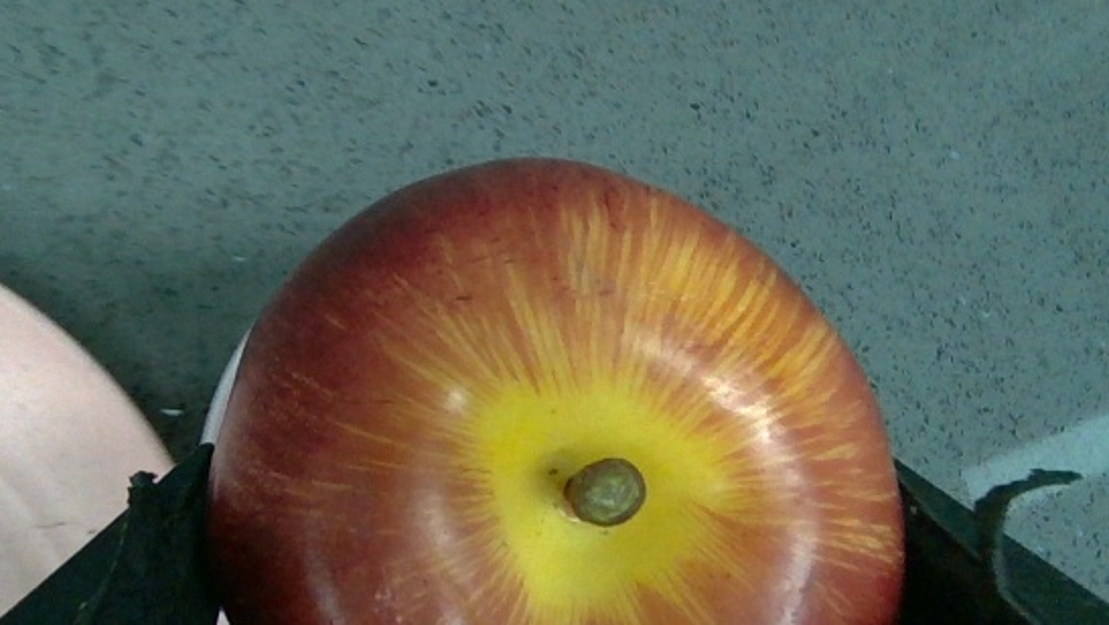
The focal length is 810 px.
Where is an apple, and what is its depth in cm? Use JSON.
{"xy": [558, 528], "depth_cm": 7.4}
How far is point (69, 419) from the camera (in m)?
0.164
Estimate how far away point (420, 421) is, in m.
0.074
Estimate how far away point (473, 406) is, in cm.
7.4
